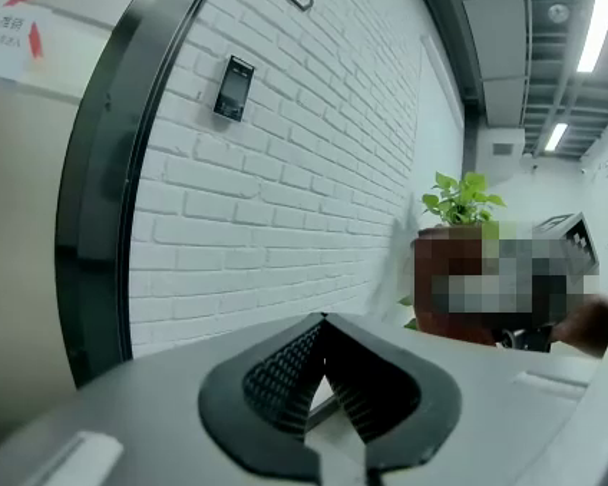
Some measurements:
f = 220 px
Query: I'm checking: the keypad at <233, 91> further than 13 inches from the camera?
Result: Yes
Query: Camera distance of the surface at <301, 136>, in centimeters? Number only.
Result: 63.0
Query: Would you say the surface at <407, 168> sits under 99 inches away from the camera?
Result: Yes
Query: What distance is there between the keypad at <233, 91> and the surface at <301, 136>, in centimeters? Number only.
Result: 26.4
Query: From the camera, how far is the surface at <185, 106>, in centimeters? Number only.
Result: 39.1
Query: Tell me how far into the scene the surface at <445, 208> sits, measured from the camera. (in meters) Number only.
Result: 1.250
